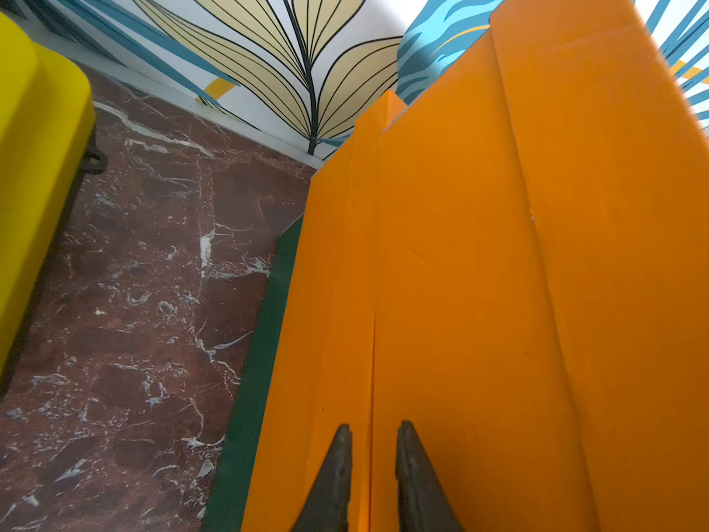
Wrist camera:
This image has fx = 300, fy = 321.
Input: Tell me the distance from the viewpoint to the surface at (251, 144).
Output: Around 16.4 inches
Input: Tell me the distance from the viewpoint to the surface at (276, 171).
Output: Around 16.8 inches
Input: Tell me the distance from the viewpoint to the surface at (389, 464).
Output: Around 4.2 inches
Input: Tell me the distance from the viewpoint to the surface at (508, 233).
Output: Around 3.9 inches
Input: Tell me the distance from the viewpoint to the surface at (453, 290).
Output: Around 4.3 inches
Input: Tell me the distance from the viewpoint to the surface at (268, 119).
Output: Around 17.3 inches
